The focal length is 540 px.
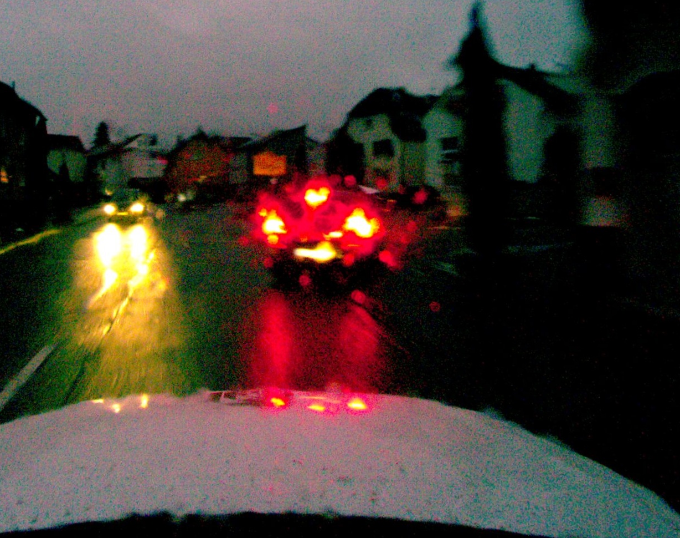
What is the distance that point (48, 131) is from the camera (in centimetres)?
1802

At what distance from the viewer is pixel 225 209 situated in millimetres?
36818

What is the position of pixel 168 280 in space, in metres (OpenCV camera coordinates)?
(-2.92, 0.22, 8.74)

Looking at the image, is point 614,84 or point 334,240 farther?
point 334,240

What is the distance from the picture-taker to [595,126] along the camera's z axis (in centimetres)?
717

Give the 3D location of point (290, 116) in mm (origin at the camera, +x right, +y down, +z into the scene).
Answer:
(-3084, -8854, 30968)

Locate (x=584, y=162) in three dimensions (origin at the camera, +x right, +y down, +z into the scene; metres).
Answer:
(3.02, -1.38, 7.43)

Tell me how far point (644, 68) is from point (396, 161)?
4206cm

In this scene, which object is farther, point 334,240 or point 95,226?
point 95,226

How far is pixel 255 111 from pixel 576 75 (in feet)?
83.8

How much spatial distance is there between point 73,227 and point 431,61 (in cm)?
1730

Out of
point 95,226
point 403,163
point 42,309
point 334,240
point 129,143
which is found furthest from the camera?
point 129,143

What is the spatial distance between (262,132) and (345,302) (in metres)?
25.5

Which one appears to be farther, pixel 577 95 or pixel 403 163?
pixel 403 163

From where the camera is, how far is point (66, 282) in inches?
329

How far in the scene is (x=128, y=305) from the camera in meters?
6.78

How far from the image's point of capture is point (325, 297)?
26.0ft

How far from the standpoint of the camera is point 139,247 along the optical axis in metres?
13.5

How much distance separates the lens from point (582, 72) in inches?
285

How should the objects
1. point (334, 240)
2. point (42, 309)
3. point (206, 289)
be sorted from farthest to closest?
point (334, 240) → point (206, 289) → point (42, 309)

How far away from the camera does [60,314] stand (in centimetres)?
634

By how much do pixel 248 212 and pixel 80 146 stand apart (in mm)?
31777

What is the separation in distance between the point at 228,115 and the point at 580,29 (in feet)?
84.3
